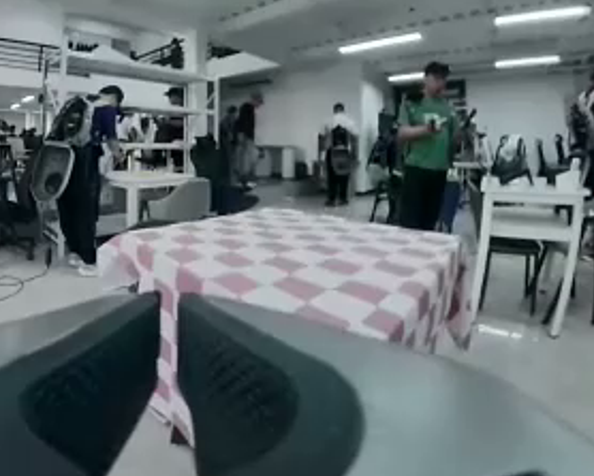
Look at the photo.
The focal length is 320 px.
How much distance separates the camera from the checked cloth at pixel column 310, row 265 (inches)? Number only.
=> 28.8
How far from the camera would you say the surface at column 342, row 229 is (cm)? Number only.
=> 105.9
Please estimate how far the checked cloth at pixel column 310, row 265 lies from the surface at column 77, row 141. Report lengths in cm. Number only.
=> 195.6
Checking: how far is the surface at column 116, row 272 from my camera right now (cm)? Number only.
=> 80.4
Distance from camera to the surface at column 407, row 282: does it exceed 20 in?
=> yep
